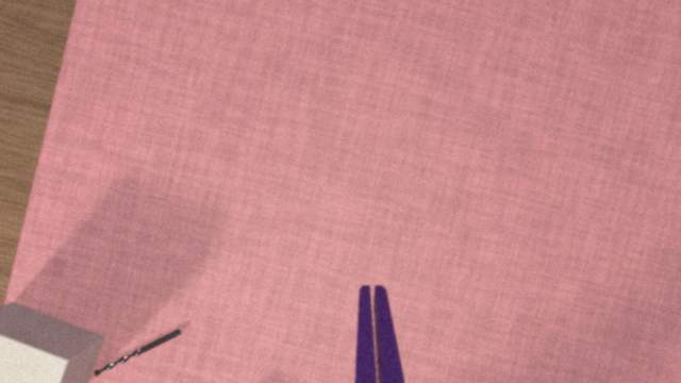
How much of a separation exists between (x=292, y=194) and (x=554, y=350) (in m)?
0.16

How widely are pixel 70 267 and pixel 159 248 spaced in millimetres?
49

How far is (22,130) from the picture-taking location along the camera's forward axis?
3.544 feet

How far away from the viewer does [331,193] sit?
0.994 ft

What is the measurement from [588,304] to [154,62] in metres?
0.26

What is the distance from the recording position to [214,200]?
30.5cm

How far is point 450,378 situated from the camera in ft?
1.00

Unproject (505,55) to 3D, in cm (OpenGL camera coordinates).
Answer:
(8.5, 7.0, -29.8)

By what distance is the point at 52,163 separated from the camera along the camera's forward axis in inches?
12.06

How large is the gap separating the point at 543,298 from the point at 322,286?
0.12 meters

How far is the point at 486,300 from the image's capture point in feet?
0.99

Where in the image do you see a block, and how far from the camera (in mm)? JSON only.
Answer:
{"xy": [44, 348], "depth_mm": 272}

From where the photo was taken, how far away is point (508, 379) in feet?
1.00

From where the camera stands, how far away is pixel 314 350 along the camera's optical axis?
1.004ft

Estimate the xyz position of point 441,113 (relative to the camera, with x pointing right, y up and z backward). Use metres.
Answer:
(0.052, 0.041, -0.300)
